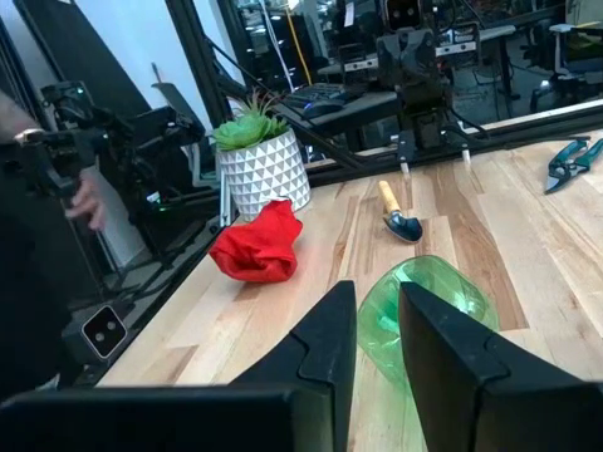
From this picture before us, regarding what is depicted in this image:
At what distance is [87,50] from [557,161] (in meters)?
2.401

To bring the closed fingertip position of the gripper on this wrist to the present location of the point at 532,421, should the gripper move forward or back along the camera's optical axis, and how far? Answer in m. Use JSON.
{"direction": "back", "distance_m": 0.064}

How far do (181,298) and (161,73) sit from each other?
305.6 centimetres

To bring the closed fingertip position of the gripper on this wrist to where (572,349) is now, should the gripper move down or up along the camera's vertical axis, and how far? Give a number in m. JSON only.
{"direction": "down", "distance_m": 0.070}

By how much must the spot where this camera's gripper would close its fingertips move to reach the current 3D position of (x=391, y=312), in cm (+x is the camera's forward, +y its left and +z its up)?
(16.0, -3.8, -3.9)

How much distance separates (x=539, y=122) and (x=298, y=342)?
2.585 ft

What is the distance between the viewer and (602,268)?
33.4cm

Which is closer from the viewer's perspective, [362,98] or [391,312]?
[391,312]

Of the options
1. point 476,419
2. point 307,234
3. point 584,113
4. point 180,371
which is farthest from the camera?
point 584,113

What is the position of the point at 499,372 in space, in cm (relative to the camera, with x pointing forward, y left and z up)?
(5.7, -2.9, -2.2)

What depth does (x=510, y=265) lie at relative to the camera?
0.381 m

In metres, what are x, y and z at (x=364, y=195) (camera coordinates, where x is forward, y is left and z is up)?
(0.668, -0.106, 0.051)

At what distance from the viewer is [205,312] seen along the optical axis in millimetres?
489

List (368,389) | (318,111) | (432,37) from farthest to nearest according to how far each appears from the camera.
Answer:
1. (318,111)
2. (432,37)
3. (368,389)

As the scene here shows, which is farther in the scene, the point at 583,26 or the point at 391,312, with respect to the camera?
the point at 583,26

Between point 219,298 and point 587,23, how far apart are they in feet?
9.938

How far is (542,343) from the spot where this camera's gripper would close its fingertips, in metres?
0.248

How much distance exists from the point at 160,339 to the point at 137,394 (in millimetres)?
464

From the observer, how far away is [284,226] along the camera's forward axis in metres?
0.533

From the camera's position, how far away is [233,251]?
0.485 metres

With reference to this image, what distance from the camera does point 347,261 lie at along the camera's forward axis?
19.22 inches

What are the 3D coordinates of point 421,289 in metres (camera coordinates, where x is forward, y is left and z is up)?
(0.094, -0.029, -0.015)

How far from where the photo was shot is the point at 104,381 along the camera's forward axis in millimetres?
424

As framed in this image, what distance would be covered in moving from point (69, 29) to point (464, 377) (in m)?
2.658

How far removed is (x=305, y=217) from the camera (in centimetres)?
65.9

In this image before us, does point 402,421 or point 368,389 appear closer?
point 402,421

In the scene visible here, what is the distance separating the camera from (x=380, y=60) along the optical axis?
1.713ft
